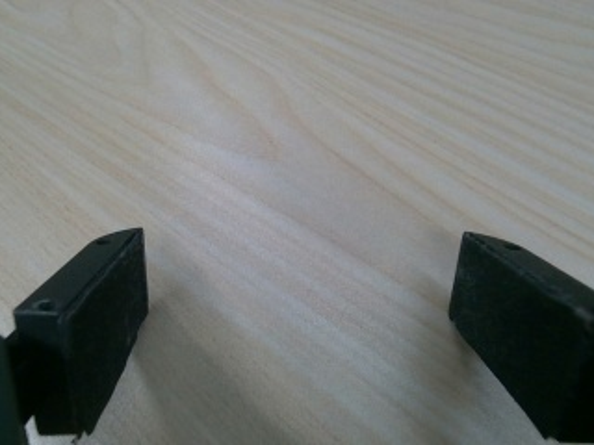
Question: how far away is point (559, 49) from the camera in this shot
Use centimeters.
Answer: Maybe 16.5 cm.

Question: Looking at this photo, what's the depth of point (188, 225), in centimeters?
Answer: Maybe 11.5 cm.

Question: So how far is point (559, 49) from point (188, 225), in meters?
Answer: Best guess: 0.157 m.

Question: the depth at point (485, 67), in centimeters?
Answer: Looks like 15.7 cm.

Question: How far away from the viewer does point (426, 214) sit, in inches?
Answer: That's 4.9 in.

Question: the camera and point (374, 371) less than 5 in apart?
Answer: Yes

